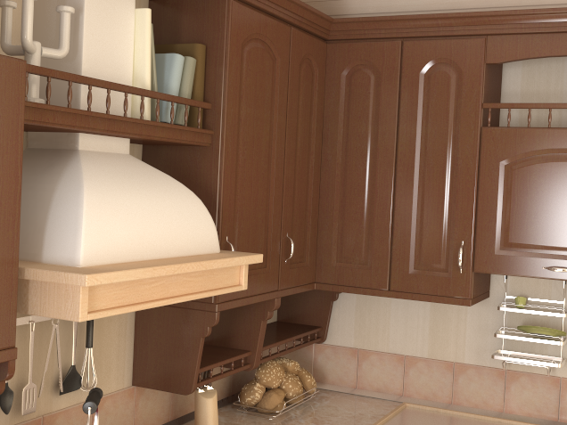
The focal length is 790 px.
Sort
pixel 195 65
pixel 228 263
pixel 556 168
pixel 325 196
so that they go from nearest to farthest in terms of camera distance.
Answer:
1. pixel 228 263
2. pixel 195 65
3. pixel 556 168
4. pixel 325 196

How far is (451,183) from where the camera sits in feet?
9.13

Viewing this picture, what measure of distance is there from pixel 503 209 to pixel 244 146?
0.93 meters

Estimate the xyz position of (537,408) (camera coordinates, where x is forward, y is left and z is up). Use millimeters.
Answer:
(2933, -952, -736)

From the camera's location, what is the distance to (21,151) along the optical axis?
1659 mm

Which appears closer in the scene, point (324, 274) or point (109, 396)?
point (109, 396)

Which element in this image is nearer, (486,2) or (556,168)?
(556,168)

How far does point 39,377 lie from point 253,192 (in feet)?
2.80

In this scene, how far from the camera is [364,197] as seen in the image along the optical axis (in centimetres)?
293

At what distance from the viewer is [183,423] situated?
2.76 meters

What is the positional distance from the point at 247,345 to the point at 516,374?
1.04m

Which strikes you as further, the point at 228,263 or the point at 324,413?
the point at 324,413

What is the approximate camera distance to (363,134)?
2930 millimetres

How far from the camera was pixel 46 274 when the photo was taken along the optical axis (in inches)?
66.0

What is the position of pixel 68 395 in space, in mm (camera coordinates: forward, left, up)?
(2279, 612, -520)

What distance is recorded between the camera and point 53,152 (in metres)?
2.01

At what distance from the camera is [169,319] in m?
2.47

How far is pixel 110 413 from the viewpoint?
2437mm

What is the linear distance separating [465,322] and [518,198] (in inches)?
24.6

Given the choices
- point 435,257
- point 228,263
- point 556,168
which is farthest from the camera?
point 435,257

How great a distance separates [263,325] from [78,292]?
1184 mm

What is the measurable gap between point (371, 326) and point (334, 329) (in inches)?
6.5

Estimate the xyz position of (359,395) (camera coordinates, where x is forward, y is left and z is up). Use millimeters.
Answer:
(3237, -313, -750)
